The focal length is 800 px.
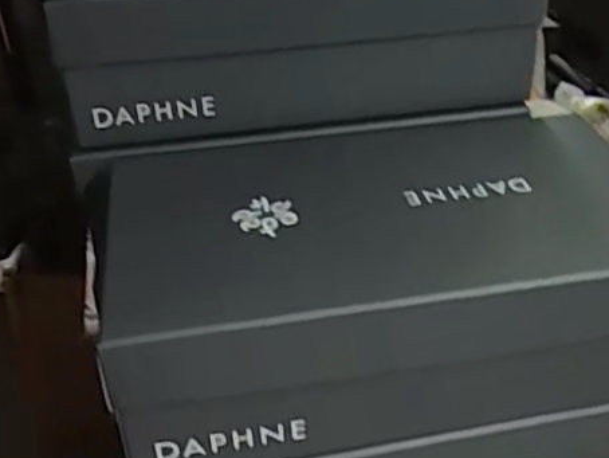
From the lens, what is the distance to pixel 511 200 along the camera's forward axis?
17.40 inches

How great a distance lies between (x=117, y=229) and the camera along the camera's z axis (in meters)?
0.555

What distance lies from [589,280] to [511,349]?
0.050 m

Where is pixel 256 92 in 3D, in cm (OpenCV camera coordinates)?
(-2.9, -8.4, 48.5)

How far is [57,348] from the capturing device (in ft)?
5.747

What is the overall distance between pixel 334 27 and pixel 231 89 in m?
0.073

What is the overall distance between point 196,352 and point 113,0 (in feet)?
0.690

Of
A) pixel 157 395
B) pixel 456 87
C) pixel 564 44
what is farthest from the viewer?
pixel 564 44

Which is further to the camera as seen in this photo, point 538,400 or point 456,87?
point 456,87

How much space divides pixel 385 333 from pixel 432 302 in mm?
26

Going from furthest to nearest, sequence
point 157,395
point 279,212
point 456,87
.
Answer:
point 456,87 > point 279,212 > point 157,395

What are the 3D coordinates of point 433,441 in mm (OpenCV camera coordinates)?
(68, 111, 431)

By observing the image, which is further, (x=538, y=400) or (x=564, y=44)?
(x=564, y=44)

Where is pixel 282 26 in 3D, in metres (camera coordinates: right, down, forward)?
(-0.013, -0.118, 0.456)

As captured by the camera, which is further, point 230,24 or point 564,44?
point 564,44

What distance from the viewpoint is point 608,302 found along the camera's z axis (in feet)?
1.278

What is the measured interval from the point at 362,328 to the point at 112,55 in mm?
214

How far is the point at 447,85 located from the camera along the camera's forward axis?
1.672 ft

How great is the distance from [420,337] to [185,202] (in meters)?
0.215

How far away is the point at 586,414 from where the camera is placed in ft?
1.452

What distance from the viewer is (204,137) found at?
50.0cm

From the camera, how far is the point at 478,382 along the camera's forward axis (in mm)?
409

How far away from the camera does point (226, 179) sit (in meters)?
0.517
